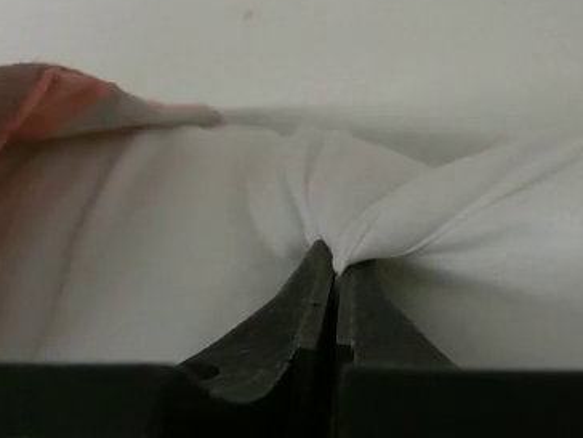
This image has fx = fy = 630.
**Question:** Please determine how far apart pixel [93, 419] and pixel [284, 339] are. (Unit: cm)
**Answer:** about 5.6 cm

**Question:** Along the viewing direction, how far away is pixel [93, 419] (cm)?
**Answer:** about 3.4 cm

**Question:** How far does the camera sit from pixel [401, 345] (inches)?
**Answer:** about 3.3 in

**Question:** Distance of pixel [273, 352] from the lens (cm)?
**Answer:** about 8.4 cm

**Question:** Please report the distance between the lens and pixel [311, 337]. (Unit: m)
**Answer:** about 0.090 m

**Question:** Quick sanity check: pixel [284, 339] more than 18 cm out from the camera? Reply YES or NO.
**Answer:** NO

